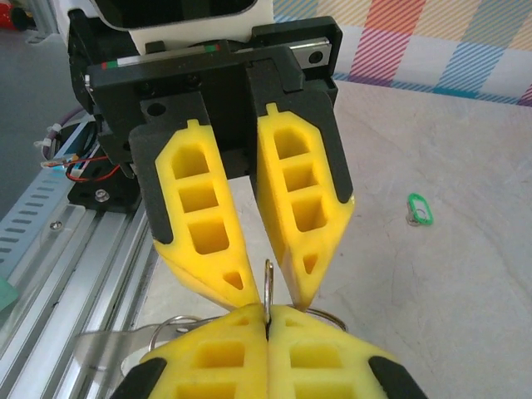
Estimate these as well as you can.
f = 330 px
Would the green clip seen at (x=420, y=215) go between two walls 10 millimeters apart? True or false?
False

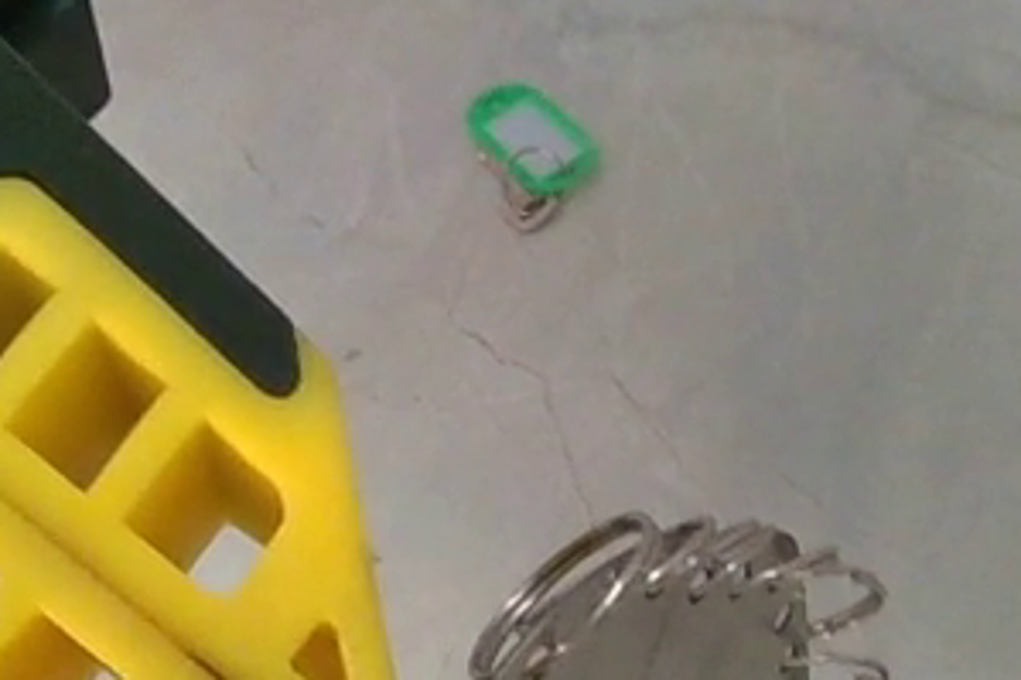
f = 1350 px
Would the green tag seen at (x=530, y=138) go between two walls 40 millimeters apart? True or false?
True

